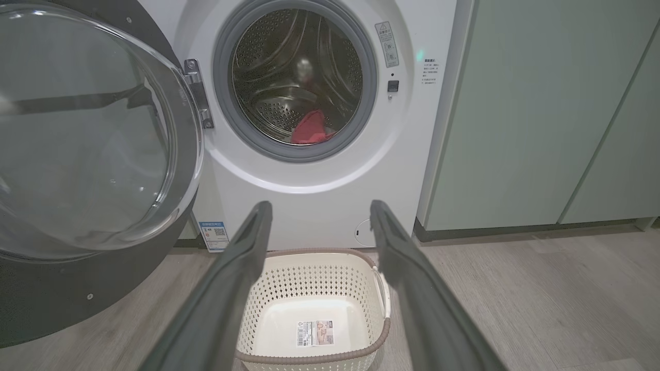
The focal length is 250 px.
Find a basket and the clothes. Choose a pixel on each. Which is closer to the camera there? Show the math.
Basket: at (314, 278), depth ≈ 61.7 cm
Clothes: at (309, 129), depth ≈ 74.9 cm
Depths: 61.7 < 74.9
Answer: basket
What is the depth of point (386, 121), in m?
0.56
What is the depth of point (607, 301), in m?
0.60
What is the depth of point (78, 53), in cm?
26.6
